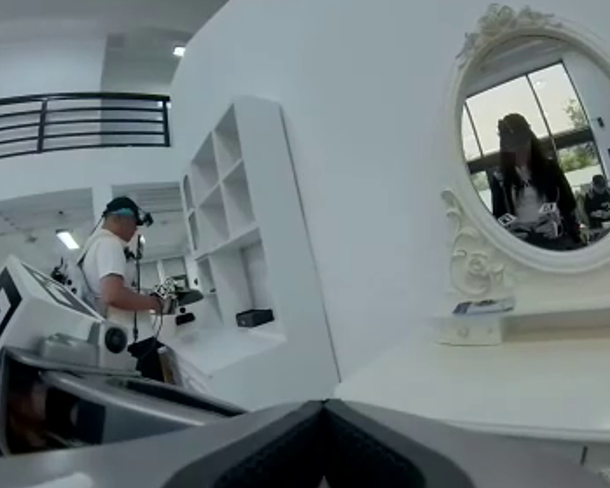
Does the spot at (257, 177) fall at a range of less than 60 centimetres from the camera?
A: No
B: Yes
A
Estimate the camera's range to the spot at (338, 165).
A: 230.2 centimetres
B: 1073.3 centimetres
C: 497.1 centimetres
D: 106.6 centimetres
D
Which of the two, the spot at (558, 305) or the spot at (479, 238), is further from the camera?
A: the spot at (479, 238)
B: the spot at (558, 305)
A
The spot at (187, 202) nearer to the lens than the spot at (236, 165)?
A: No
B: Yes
A
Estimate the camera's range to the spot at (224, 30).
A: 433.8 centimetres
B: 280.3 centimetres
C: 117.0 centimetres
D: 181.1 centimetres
D
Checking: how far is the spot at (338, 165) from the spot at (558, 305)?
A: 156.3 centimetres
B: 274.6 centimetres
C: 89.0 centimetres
C
